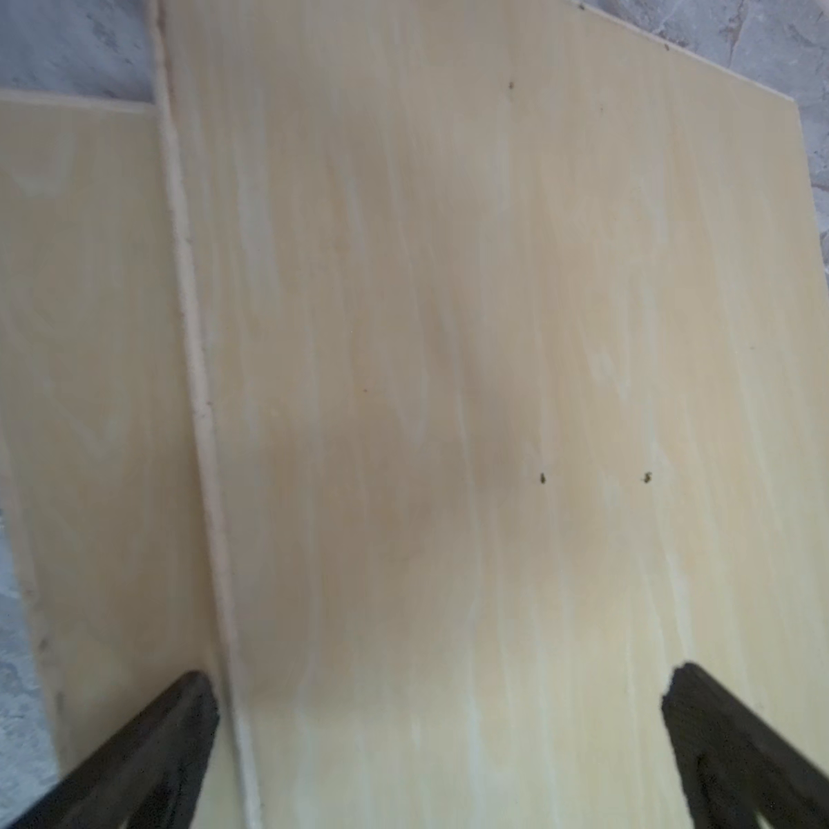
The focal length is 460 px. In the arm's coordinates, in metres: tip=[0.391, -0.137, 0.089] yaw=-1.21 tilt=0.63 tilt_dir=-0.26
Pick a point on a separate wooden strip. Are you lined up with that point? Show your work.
Separate wooden strip: at (45, 168)
Spot straight below the gripper: (403, 638)
Gap right in the image ≈ -0.075 m
Gap up in the image ≈ 0.099 m
Image right, in the arm's axes = (cos(yaw), sin(yaw)) = (cos(-1.21), sin(-1.21)) = (0.353, -0.936)
Image up, in the arm's axes = (-sin(yaw), cos(yaw)) = (0.936, 0.353)
Move = gap right × image right + gap up × image up = -0.075 × (0.353, -0.936) + 0.099 × (0.936, 0.353) = (0.066, 0.105) m
Goal = tip + move = (0.391, -0.137) + (0.066, 0.105) = (0.457, -0.032) m
Distance to move = √(0.066² + 0.105²) = 0.124 m
Lined up (within 0.02 m)? 0.124 ≥ 0.02, so no
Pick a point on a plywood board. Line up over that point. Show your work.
Plywood board: at (533, 488)
Spot straight below the gripper: (403, 638)
Gap right in the image ≈ 0.043 m
Gap up in the image ≈ 0.033 m
Image right, in the arm's axes = (cos(yaw), sin(yaw)) = (cos(-1.21), sin(-1.21)) = (0.353, -0.936)
Image up, in the arm's axes = (-sin(yaw), cos(yaw)) = (0.936, 0.353)
Move = gap right × image right + gap up × image up = 0.043 × (0.353, -0.936) + 0.033 × (0.936, 0.353) = (0.046, -0.029) m
Goal = tip + move = (0.391, -0.137) + (0.046, -0.029) = (0.437, -0.166) m
Distance to move = √(0.046² + (-0.029)²) = 0.054 m
Lined up before the move (within 0.02 m)? 0.054 ≥ 0.02, so no
